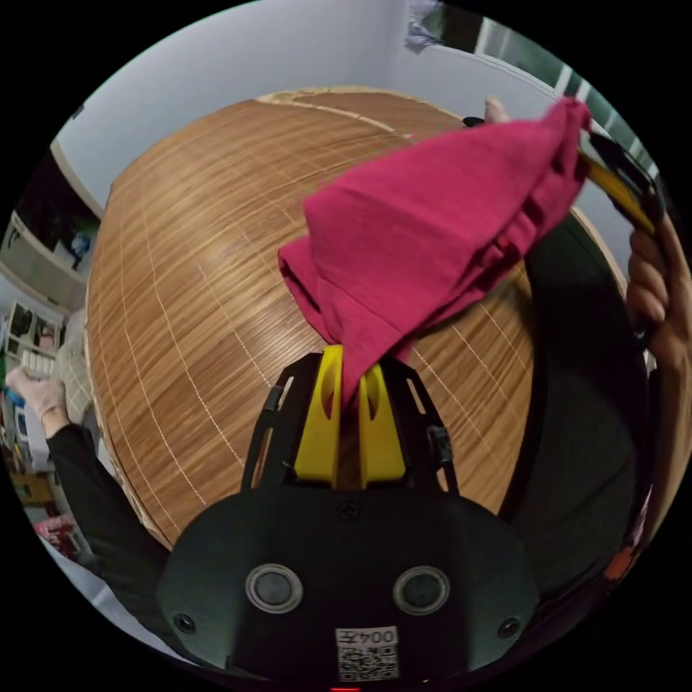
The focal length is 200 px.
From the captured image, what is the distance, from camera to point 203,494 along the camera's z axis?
15.0 centimetres

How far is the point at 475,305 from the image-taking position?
0.23 meters

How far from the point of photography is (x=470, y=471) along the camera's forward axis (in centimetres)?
18.2

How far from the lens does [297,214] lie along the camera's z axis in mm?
241

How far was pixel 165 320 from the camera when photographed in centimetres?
19.6

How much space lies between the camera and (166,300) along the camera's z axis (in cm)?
20.1

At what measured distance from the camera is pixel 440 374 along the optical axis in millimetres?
204

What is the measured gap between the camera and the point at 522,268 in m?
0.27
